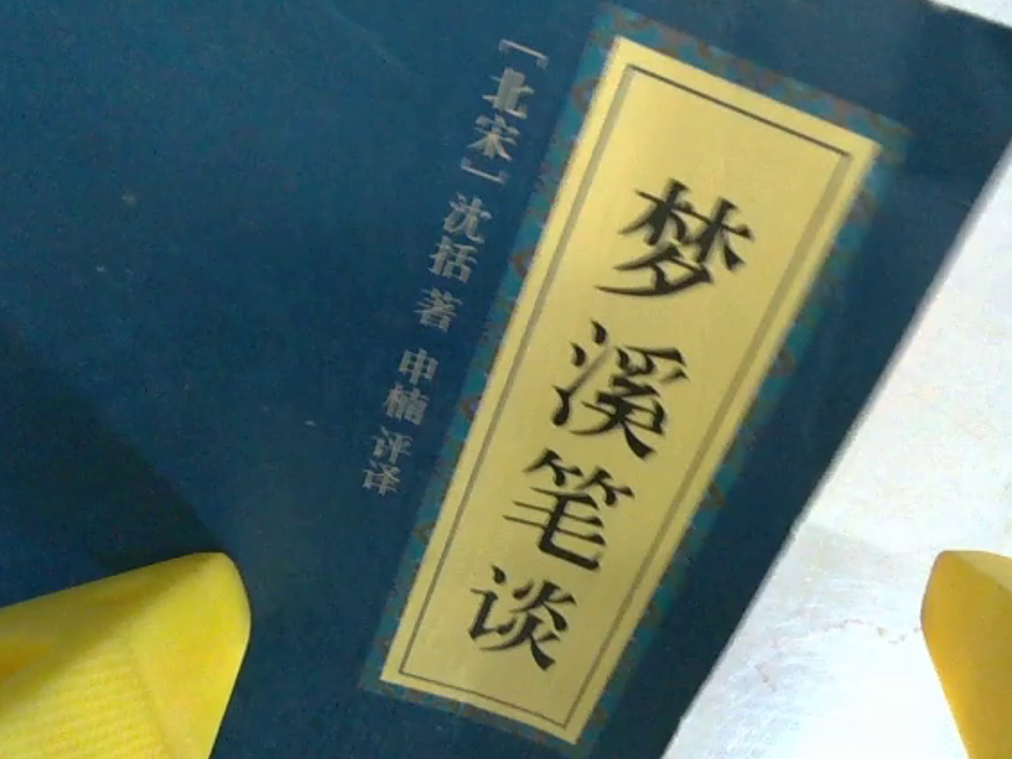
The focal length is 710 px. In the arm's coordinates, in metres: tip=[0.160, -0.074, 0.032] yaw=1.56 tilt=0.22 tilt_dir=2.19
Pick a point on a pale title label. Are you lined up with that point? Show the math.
Pale title label: pixel (625, 363)
Spot straight below the gripper: (574, 548)
Error right in the picture ≈ 0.008 m
Error up in the picture ≈ 0.028 m
Picture right, in the arm's axes = (cos(yaw), sin(yaw)) = (cos(1.56), sin(1.56)) = (0.011, 1.000)
Picture up, in the arm's axes = (-sin(yaw), cos(yaw)) = (-1.000, 0.011)
Move = error right × picture right + error up × picture up = 0.008 × (0.011, 1.000) + 0.028 × (-1.000, 0.011) = (-0.028, 0.008) m
Goal = tip + move = (0.160, -0.074) + (-0.028, 0.008) = (0.132, -0.066) m
Distance to move = √((-0.028)² + 0.008²) = 0.029 m
Lined up (within 0.02 m)? 0.029 ≥ 0.02, so no
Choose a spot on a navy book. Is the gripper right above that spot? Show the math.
Navy book: pixel (320, 259)
Spot straight below the gripper: (574, 548)
Error right in the picture ≈ -0.029 m
Error up in the picture ≈ 0.044 m
Picture right, in the arm's axes = (cos(yaw), sin(yaw)) = (cos(1.56), sin(1.56)) = (0.011, 1.000)
Picture up, in the arm's axes = (-sin(yaw), cos(yaw)) = (-1.000, 0.011)
Move = error right × picture right + error up × picture up = -0.029 × (0.011, 1.000) + 0.044 × (-1.000, 0.011) = (-0.044, -0.029) m
Goal = tip + move = (0.160, -0.074) + (-0.044, -0.029) = (0.116, -0.103) m
Distance to move = √((-0.044)² + (-0.029)²) = 0.053 m
Lined up (within 0.02 m)? 0.053 ≥ 0.02, so no
